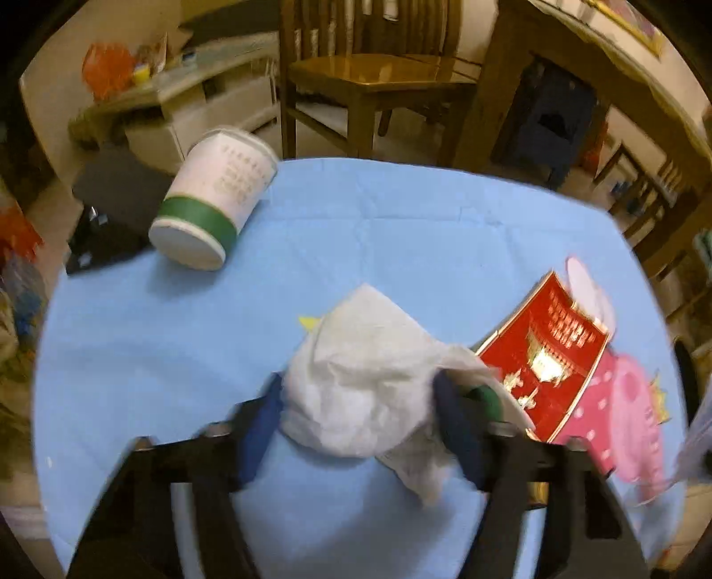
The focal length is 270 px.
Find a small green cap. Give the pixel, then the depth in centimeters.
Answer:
[483,397], 9.2 centimeters

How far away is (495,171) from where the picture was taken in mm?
1055

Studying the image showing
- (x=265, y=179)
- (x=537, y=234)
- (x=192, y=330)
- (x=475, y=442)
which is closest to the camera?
(x=475, y=442)

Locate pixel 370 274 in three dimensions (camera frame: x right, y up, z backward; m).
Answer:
(0.008, 0.019, -0.156)

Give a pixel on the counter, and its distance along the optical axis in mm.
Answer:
(378, 232), 171 mm

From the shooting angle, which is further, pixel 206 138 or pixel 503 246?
pixel 503 246

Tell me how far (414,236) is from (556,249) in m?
0.123

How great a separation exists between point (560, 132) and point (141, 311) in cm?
155.2

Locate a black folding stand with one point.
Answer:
(111, 223)

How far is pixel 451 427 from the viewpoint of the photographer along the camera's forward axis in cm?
8.8

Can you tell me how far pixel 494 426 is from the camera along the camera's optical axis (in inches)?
2.90

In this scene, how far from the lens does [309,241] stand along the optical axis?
16.5 cm

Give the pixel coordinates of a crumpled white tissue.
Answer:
(370, 379)

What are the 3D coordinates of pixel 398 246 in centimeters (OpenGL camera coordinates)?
(2.5, 3.8, -16.6)

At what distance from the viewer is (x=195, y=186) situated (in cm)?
11.7

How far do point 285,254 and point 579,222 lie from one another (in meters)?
0.277

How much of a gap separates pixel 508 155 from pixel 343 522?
1467 millimetres

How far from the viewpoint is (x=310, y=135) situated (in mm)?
1044

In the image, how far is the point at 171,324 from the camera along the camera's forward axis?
0.134m

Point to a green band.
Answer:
(199, 217)

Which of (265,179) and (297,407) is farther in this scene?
(265,179)

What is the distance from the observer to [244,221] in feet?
0.499
